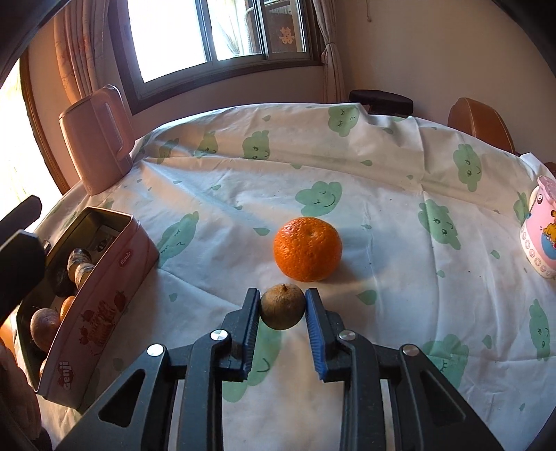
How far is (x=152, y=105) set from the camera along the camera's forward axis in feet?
2.717

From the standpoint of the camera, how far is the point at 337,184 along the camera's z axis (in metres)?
0.220

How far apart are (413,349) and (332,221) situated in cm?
13.4

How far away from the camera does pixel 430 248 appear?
144mm

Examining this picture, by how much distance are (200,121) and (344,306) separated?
35.7 centimetres

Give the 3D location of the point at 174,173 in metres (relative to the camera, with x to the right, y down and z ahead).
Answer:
(-0.160, -0.099, 0.282)

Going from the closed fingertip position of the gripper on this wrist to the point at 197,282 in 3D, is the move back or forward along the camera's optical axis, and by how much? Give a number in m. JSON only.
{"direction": "forward", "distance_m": 0.025}

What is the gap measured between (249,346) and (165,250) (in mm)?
147

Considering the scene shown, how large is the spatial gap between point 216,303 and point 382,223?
0.150 meters

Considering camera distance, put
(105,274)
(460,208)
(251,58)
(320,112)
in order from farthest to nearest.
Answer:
(251,58) → (320,112) → (460,208) → (105,274)

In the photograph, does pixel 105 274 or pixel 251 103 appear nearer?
pixel 105 274

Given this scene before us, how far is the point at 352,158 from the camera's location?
22.6cm

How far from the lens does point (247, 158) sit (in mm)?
282

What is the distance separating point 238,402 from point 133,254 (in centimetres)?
14.1

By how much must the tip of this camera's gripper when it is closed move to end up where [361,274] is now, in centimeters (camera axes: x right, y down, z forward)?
(5.5, -1.2, 1.1)

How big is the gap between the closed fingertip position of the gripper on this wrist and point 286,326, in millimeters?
26

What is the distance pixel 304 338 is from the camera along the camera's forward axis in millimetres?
118

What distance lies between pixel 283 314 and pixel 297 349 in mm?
31

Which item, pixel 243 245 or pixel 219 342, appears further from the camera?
pixel 243 245

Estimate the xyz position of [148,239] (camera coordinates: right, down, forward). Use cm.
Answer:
(-11.9, 0.1, 16.6)

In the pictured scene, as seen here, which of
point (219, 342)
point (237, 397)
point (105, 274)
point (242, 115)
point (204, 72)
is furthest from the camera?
point (204, 72)

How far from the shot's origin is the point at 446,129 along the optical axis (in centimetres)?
19.2

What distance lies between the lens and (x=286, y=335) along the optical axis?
0.121m

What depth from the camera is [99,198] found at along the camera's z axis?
0.307 meters

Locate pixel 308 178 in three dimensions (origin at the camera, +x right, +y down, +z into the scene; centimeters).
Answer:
(3.2, -6.8, 23.2)

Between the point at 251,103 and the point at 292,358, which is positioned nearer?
the point at 292,358

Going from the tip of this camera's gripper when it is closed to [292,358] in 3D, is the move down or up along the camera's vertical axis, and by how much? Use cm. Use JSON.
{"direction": "down", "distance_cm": 3.4}
